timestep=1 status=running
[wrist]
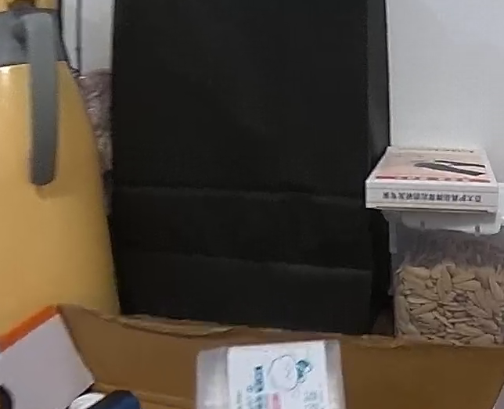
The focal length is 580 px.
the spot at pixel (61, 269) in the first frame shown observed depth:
44.5 centimeters
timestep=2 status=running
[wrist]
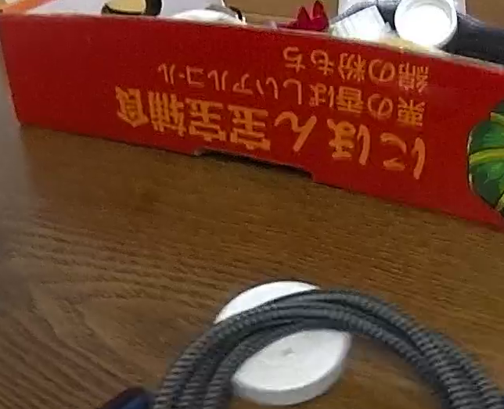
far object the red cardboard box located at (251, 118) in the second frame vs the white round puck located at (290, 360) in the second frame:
The red cardboard box
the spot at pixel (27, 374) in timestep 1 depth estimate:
36.5 centimeters
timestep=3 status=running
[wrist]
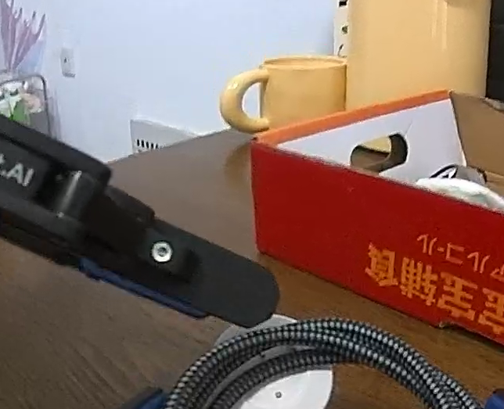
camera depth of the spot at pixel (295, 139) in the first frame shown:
47.6 centimeters
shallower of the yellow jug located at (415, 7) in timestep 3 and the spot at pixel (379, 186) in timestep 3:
The spot at pixel (379, 186) in timestep 3
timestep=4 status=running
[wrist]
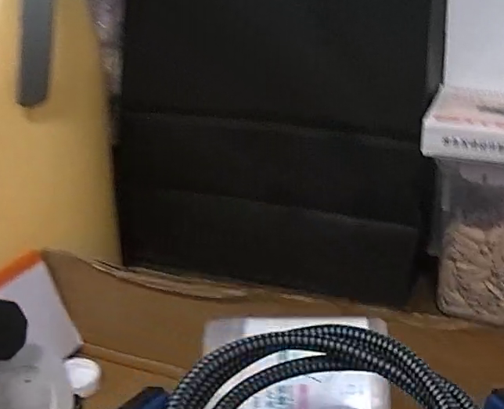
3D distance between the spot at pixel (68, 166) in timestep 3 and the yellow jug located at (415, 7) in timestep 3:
43.5 centimeters
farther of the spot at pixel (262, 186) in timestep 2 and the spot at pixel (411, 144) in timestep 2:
The spot at pixel (262, 186) in timestep 2
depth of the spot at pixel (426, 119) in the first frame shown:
54.3 centimeters
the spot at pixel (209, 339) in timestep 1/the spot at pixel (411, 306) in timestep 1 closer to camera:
The spot at pixel (209, 339) in timestep 1
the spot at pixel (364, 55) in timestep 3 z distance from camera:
52.9 centimeters
